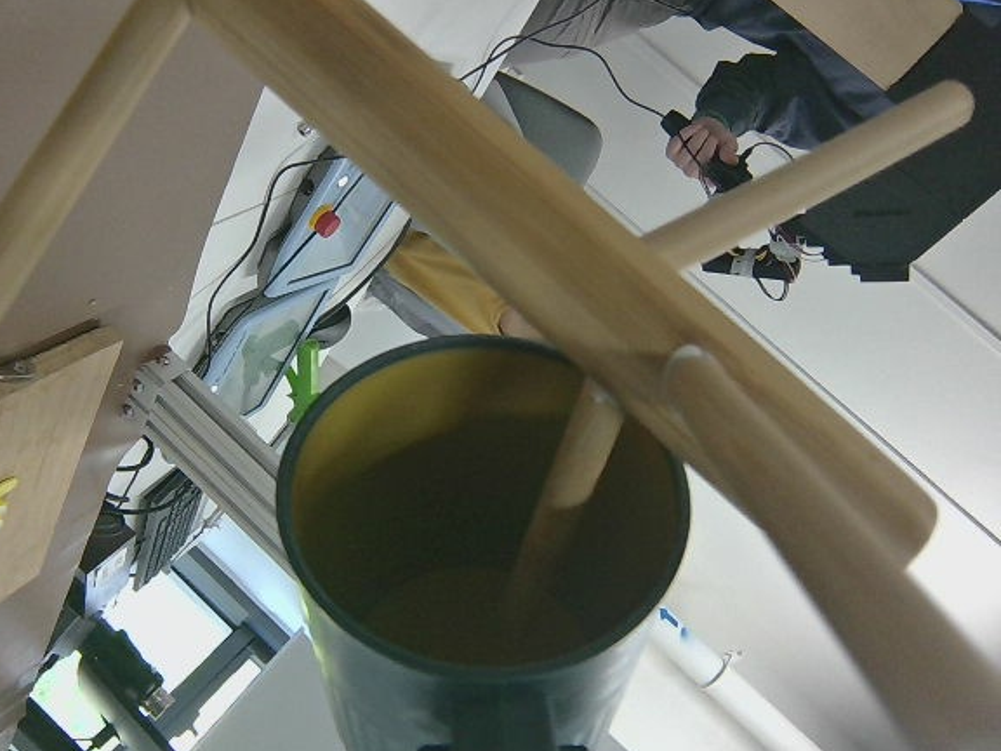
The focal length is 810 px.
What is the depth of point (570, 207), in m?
0.14
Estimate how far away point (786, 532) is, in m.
0.09
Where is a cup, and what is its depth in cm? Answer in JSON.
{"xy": [416, 466], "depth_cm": 19.0}
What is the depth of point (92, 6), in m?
0.31
